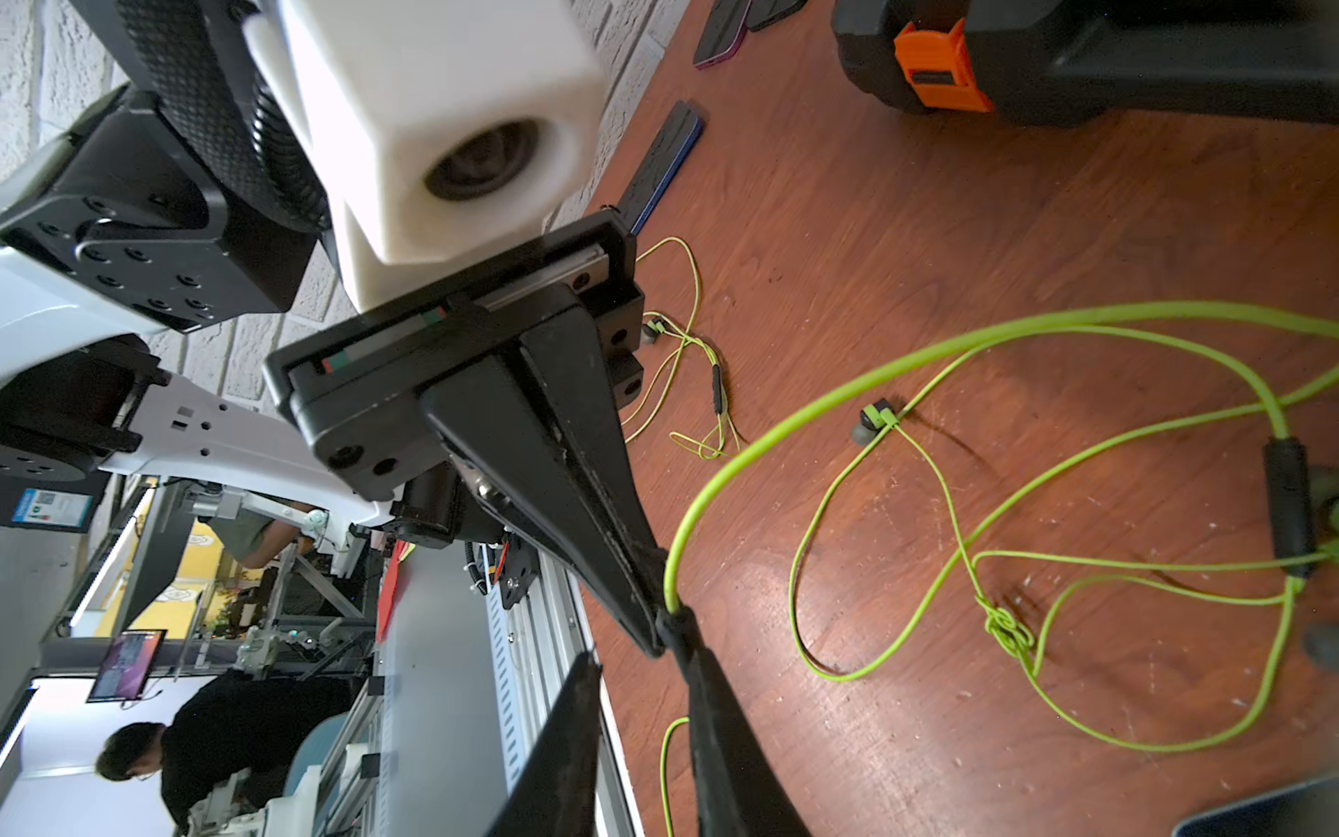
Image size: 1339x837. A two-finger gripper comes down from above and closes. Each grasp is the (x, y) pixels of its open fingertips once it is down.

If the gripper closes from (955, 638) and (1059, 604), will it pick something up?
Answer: Yes

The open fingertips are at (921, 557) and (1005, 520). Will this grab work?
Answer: No

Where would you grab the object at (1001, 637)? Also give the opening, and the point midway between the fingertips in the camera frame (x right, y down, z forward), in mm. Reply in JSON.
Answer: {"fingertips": [[959, 634], [1043, 596]], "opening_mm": 34, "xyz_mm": [138, 75, 183]}

